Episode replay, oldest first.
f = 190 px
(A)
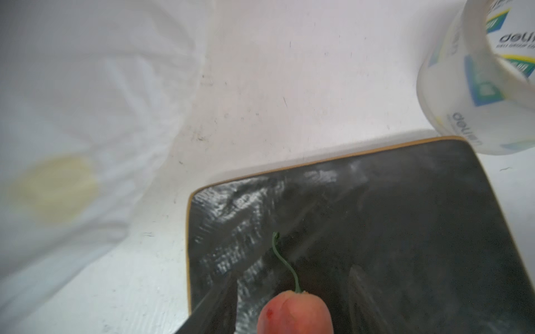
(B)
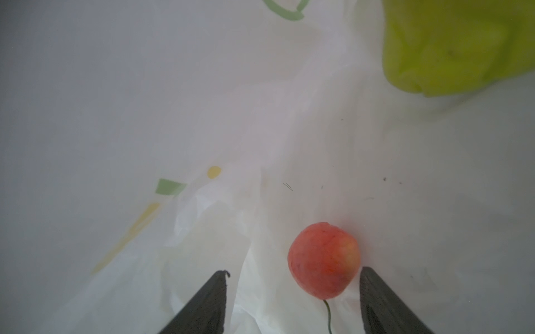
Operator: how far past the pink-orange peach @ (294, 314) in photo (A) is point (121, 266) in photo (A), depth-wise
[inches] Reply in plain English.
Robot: Point (121, 266) in photo (A) is 2.0 inches farther back.
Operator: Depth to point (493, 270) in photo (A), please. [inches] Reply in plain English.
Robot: The camera is 4.4 inches from point (493, 270) in photo (A).
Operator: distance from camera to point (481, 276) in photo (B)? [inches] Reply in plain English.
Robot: The camera is 3.1 inches from point (481, 276) in photo (B).
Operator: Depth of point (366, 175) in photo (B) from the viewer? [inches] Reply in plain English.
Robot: It's 4.6 inches away.
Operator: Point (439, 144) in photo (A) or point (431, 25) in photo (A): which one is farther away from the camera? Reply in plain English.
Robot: point (431, 25) in photo (A)
